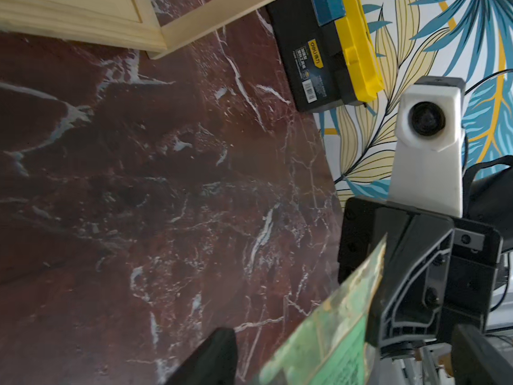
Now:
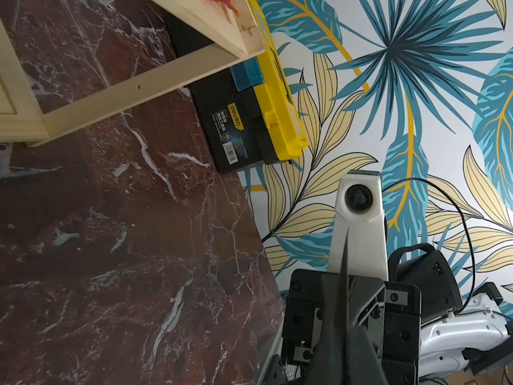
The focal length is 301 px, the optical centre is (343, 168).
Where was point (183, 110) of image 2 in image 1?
[267, 46]
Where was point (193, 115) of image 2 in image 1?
[276, 52]
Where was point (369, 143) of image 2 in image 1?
hidden
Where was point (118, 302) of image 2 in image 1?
[223, 210]
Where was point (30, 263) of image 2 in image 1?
[158, 162]
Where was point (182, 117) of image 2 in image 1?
[266, 52]
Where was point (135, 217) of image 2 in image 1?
[233, 139]
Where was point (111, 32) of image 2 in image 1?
out of view
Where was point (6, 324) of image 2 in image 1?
[146, 209]
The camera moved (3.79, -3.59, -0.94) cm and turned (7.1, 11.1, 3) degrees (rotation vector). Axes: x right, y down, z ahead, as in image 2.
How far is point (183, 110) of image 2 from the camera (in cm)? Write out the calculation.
In image 1: (267, 46)
Lens distortion: small, but non-square pixels can throw off triangulation
Estimated depth ≈ 57.7 cm
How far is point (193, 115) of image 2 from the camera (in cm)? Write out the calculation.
In image 1: (276, 52)
Lens distortion: small, but non-square pixels can throw off triangulation
Estimated depth ≈ 61.1 cm
